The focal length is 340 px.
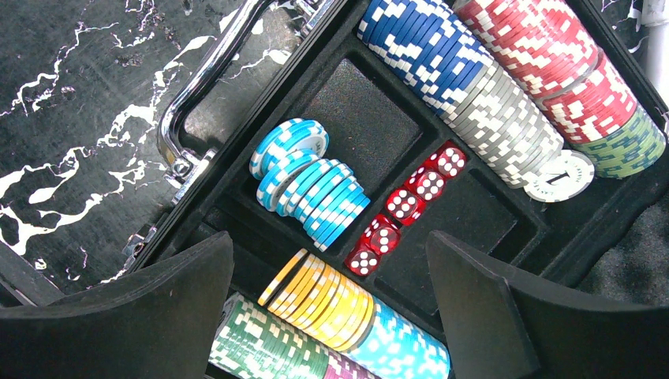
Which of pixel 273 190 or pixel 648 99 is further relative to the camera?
pixel 648 99

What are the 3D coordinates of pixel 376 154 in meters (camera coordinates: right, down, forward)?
(0.025, -0.023, 0.207)

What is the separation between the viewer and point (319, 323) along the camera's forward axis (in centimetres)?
18.6

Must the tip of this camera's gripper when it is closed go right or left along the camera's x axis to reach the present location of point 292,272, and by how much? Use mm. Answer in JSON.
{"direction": "left", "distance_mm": 21}

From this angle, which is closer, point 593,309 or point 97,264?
point 593,309

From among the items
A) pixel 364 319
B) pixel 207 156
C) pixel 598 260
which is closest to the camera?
pixel 207 156

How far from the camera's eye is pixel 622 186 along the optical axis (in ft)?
0.669

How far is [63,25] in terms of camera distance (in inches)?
6.67

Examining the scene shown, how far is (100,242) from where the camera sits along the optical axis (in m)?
0.200

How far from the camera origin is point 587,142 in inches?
7.71

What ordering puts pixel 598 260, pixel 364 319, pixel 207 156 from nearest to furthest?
pixel 207 156 < pixel 364 319 < pixel 598 260

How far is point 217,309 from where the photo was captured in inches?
5.03

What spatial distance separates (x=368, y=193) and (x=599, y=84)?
0.134 meters

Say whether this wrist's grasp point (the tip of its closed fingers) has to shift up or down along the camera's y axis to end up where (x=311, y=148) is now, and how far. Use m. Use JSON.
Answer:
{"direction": "up", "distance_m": 0.043}

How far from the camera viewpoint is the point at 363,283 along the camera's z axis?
208 mm

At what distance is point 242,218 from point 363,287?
0.084m

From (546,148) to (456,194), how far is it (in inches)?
2.33

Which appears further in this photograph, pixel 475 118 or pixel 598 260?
pixel 598 260

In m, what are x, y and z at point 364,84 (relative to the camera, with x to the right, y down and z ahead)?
(0.017, -0.062, 0.194)

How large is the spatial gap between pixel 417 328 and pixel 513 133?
0.432ft

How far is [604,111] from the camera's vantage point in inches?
7.15

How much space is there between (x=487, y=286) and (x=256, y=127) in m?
0.124

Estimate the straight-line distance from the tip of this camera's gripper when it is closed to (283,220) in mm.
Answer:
48

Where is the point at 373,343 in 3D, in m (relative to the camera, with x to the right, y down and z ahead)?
(0.022, 0.086, 0.196)

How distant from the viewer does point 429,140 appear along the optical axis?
0.197 meters

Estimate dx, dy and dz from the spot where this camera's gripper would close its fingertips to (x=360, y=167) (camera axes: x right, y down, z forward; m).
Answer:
(0.017, -0.034, 0.058)

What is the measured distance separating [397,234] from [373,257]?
0.78 inches
